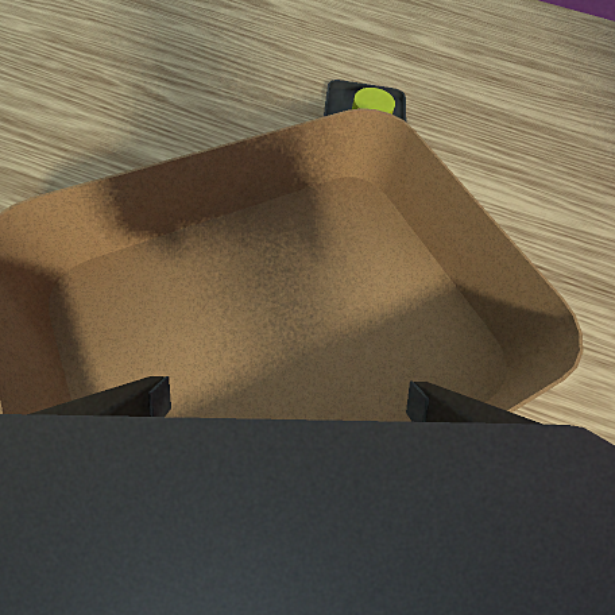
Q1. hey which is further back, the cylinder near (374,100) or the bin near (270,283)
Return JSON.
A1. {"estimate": "cylinder"}

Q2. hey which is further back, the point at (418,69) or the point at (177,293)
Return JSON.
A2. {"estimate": "point at (418,69)"}

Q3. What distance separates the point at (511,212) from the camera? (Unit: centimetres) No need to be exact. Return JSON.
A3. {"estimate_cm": 34}

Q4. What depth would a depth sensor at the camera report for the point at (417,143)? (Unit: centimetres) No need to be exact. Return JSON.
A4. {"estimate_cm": 27}

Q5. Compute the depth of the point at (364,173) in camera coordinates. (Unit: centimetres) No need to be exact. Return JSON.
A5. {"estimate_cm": 33}

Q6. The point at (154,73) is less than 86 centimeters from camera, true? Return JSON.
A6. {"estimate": true}

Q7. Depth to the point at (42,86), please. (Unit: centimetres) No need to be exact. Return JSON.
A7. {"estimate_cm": 36}

